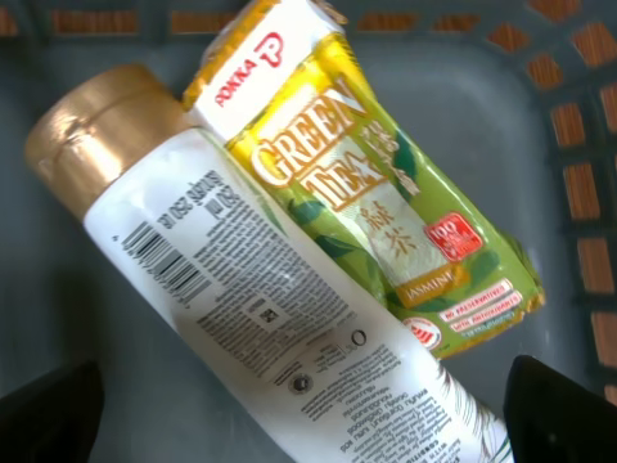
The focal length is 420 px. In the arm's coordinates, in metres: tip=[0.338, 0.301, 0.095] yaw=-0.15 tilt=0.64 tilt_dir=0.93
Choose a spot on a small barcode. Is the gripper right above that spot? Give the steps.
Small barcode: pixel (145, 245)
Where the gripper would land: (266, 360)
Gap right in the image ≈ -0.033 m
Gap up in the image ≈ 0.032 m
Image right, in the arm's axes = (cos(yaw), sin(yaw)) = (cos(-0.15), sin(-0.15)) = (0.989, -0.149)
Image up, in the arm's axes = (-sin(yaw), cos(yaw)) = (0.149, 0.989)
Move = gap right × image right + gap up × image up = -0.033 × (0.989, -0.149) + 0.032 × (0.149, 0.989) = (-0.028, 0.037) m
Goal = tip + move = (0.338, 0.301) + (-0.028, 0.037) = (0.310, 0.338) m
Length of the move = √((-0.028)² + 0.037²) = 0.046 m
Lined up (within 0.02 m)? 0.046 ≥ 0.02, so no
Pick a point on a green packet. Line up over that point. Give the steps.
Green packet: pixel (279, 95)
Where the gripper would land: (266, 360)
Gap right in the image ≈ 0.001 m
Gap up in the image ≈ 0.077 m
Image right, in the arm's axes = (cos(yaw), sin(yaw)) = (cos(-0.15), sin(-0.15)) = (0.989, -0.149)
Image up, in the arm's axes = (-sin(yaw), cos(yaw)) = (0.149, 0.989)
Move = gap right × image right + gap up × image up = 0.001 × (0.989, -0.149) + 0.077 × (0.149, 0.989) = (0.012, 0.076) m
Goal = tip + move = (0.338, 0.301) + (0.012, 0.076) = (0.350, 0.377) m
Length of the move = √(0.012² + 0.076²) = 0.077 m
Already lined up (within 0.02 m)? 0.077 ≥ 0.02, so no
